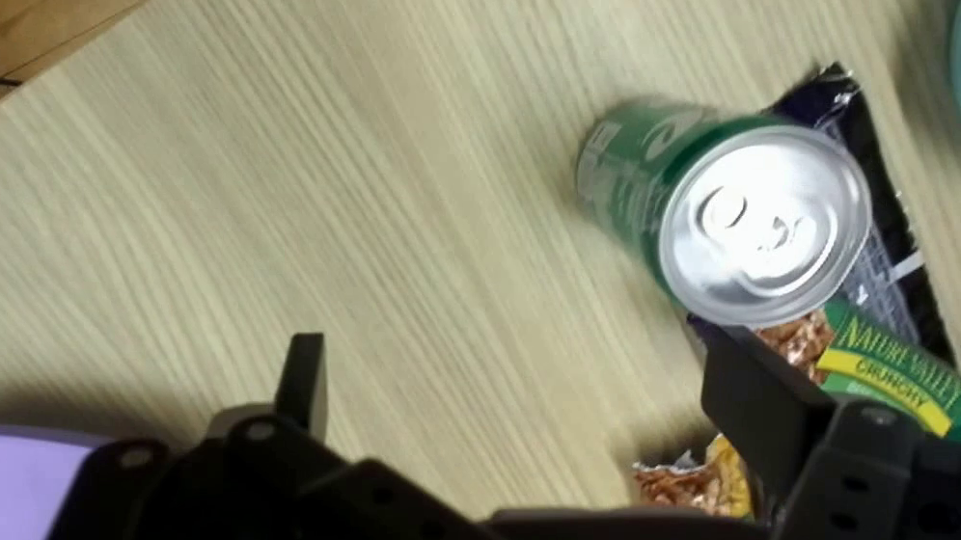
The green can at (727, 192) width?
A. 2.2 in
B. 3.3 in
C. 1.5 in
A
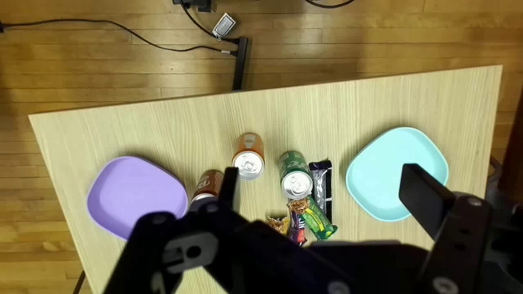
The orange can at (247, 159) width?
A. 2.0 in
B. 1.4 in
A
